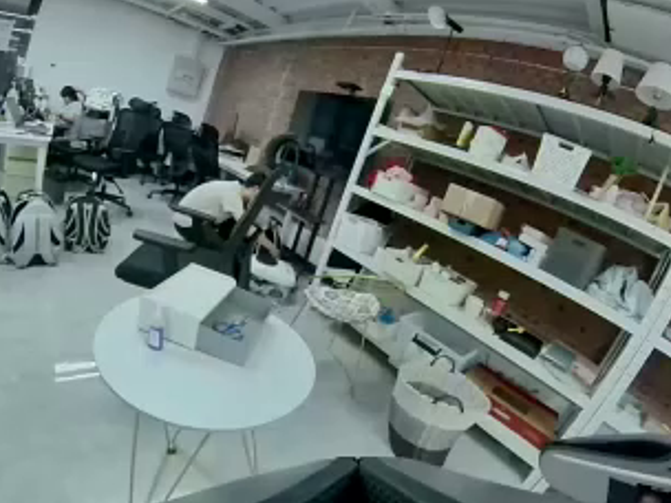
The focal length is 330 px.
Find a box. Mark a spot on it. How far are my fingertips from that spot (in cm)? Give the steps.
Where the fingertips would meet: at (372, 450), depth ≈ 11.0 cm
Box: at (466, 206), depth ≈ 169.3 cm
Ahead = object depth - fingertip depth = 169.3 - 11.0 = 158.3 cm
Right of the fingertips ≈ 61.5 cm
Down from the fingertips ≈ -53.7 cm
Total distance = √(ahead² + right² + down²) = √(158.3² + 61.5² + (-53.7)²) = 178.1 cm
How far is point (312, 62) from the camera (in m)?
3.402
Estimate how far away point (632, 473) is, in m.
0.142
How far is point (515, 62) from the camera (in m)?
2.036
